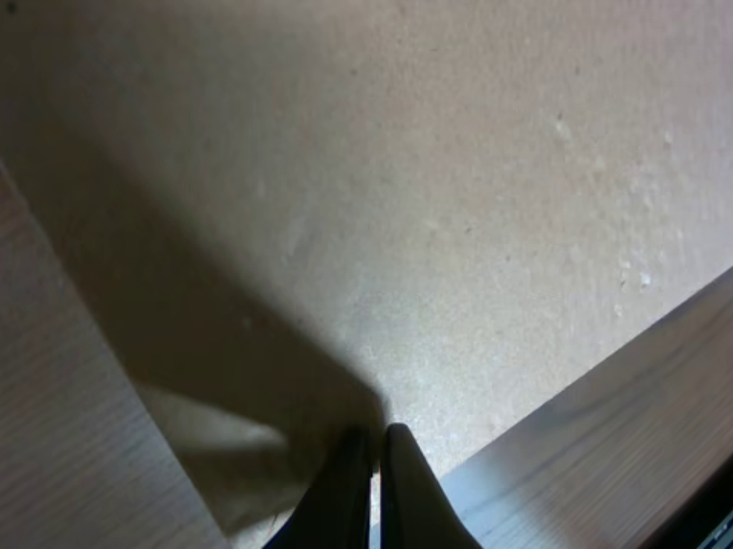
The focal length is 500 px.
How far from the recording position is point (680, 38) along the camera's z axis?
0.12 metres

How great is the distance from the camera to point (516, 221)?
0.342ft

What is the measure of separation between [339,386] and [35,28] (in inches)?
2.83

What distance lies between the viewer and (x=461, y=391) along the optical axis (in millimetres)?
105

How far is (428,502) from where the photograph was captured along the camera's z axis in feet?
0.21

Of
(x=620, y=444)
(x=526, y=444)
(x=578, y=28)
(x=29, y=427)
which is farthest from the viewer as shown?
(x=620, y=444)

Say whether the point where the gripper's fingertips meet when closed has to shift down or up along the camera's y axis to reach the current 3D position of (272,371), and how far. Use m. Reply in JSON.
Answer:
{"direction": "up", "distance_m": 0.017}

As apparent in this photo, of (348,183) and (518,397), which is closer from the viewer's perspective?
(348,183)

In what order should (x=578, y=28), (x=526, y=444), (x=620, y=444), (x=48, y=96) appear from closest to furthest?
(x=48, y=96)
(x=578, y=28)
(x=526, y=444)
(x=620, y=444)

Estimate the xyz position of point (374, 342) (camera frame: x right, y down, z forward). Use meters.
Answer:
(0.002, 0.013, 0.093)

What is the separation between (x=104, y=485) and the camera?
186 millimetres

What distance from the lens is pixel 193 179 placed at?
7.8cm

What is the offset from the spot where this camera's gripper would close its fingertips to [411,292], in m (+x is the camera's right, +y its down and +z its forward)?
(0.008, -0.031, 0.000)

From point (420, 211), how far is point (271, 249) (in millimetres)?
29

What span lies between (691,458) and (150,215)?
385 mm

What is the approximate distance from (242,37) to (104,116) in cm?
2.3

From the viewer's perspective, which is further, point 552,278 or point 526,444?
point 526,444

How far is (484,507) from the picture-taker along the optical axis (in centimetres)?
26.6

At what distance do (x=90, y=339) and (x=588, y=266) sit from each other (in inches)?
6.35

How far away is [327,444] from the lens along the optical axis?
9.2cm

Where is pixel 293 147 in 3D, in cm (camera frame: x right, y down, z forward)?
(-1.2, -2.1, 8.1)

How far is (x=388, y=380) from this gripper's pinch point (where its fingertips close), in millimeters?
14

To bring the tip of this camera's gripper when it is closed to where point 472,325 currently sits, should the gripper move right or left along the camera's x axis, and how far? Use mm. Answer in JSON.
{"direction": "right", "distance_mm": 22}

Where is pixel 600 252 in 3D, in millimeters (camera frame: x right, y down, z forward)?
(56, -5, 117)

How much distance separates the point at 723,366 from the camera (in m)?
0.32

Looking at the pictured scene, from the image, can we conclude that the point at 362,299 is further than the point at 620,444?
No
